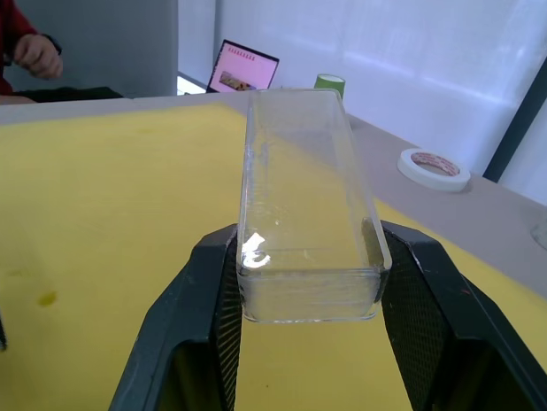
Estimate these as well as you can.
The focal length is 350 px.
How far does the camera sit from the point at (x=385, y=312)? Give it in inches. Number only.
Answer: 3.5
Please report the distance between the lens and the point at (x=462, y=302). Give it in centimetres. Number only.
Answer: 6.2
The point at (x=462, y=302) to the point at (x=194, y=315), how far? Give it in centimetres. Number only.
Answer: 4.8
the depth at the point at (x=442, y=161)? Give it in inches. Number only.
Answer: 22.0
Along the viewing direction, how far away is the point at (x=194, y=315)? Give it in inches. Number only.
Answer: 2.4
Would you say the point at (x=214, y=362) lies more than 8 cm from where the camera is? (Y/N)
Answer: N
